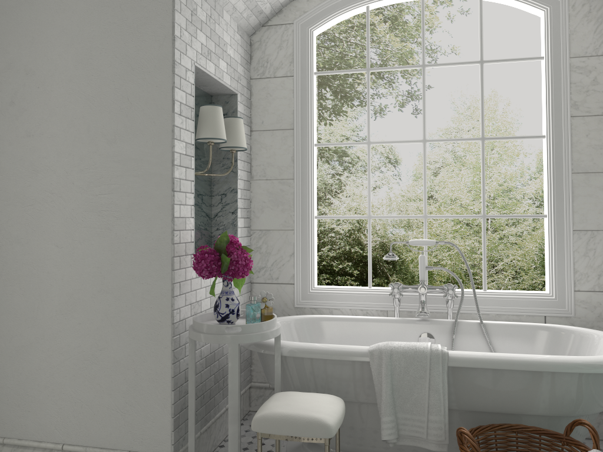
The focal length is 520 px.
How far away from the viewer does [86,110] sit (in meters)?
2.77

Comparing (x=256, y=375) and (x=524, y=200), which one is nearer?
(x=256, y=375)

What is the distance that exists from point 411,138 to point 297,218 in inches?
210

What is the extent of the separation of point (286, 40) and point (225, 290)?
204cm

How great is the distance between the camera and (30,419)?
9.19 feet

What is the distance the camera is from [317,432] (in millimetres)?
2066

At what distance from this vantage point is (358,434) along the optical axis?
105 inches

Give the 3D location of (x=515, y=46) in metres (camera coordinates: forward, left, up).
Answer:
(8.26, -3.39, 2.50)

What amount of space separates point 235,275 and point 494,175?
6720 mm

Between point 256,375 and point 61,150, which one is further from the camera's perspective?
point 256,375

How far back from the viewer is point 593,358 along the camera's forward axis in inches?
92.4

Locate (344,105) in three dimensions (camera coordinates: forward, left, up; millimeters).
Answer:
(8851, -734, 1680)

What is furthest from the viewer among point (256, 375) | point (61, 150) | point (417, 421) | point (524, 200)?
point (524, 200)

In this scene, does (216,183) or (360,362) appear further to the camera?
(216,183)

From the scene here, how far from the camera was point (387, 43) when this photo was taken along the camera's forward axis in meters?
8.72

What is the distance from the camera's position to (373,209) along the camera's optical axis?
28.5 ft

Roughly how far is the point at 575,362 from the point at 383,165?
6.50 m

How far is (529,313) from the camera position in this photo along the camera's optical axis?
3374 millimetres

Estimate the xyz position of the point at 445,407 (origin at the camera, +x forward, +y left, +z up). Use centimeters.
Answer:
(238, -66, -93)

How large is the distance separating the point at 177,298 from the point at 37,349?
2.77ft

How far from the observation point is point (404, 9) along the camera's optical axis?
8670 millimetres

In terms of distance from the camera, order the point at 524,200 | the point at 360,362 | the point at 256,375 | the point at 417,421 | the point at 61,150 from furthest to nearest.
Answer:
the point at 524,200 > the point at 256,375 > the point at 61,150 > the point at 360,362 > the point at 417,421

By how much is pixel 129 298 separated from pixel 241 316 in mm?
588
